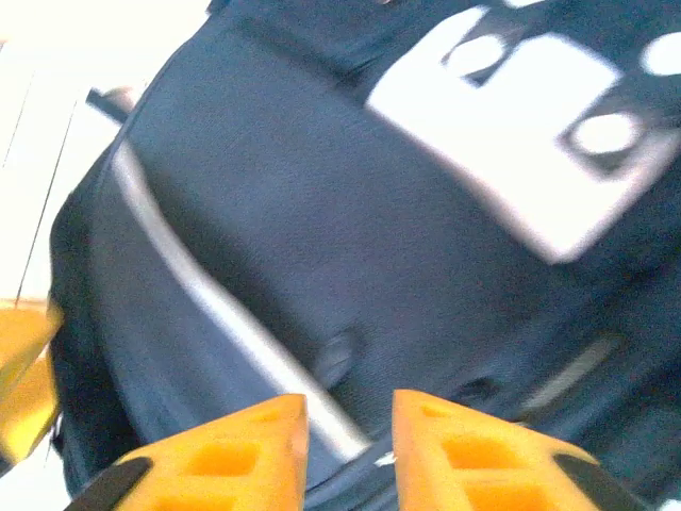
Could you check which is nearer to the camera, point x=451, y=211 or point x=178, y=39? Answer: Point x=451, y=211
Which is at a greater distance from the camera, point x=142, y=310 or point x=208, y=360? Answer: Point x=142, y=310
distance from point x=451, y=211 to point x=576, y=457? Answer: Approximately 11.2 centimetres
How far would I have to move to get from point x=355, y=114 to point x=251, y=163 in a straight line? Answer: Approximately 5.7 centimetres
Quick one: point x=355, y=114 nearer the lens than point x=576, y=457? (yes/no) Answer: No
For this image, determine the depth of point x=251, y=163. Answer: Approximately 20.9 centimetres
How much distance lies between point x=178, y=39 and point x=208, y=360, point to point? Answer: Approximately 31.4 centimetres
